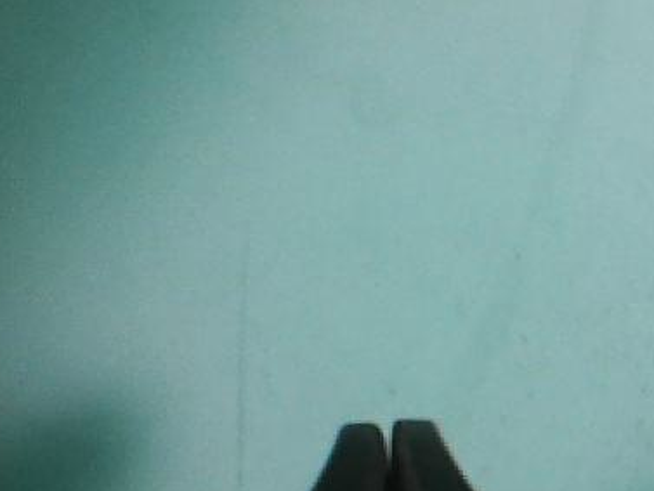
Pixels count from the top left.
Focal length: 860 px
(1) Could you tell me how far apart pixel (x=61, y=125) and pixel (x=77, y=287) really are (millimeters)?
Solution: 34 millimeters
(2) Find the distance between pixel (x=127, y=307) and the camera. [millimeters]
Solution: 186 millimeters
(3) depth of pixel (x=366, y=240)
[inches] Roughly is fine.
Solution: 9 inches
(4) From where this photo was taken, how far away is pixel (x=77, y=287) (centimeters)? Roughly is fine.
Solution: 18 centimeters
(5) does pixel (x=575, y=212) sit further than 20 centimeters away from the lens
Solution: yep
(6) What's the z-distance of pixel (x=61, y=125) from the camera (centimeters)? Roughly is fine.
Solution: 18 centimeters
